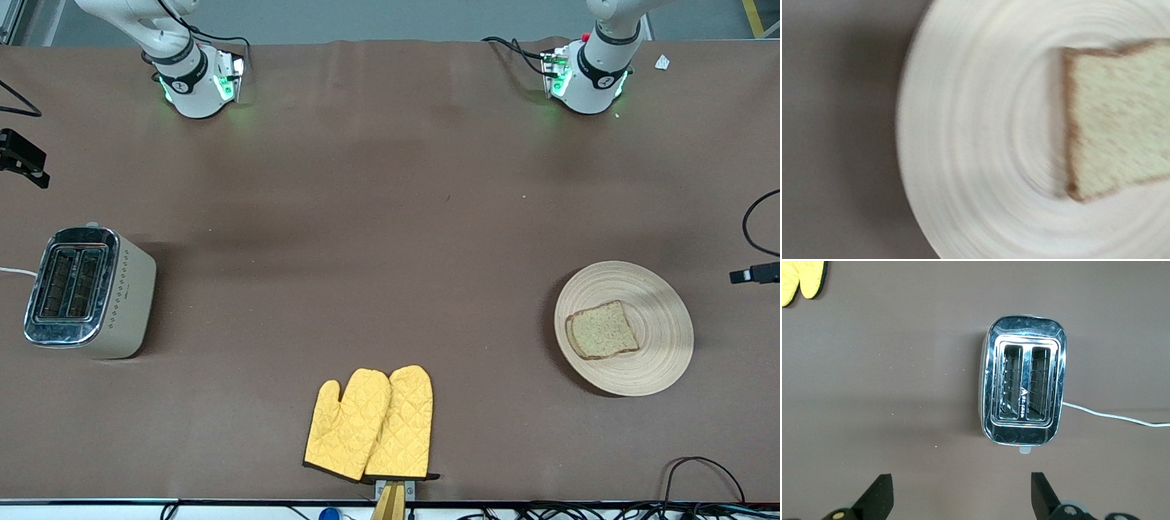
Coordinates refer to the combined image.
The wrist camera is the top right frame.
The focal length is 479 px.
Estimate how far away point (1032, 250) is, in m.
0.39
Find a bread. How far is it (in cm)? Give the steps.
Pixel: (1149, 117)
Endpoints: (1143, 39), (1151, 181)
Apparent size = sqrt((1151 - 1143)^2 + (181 - 39)^2) = 142 px
True size: about 11.4 cm
Distance from the camera = focal length * true size / apparent size = 479 * 11.4 / 142 = 38.5 cm
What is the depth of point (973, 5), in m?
0.29
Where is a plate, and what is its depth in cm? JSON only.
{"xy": [989, 146], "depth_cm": 34.5}
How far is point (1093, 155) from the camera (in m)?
0.37
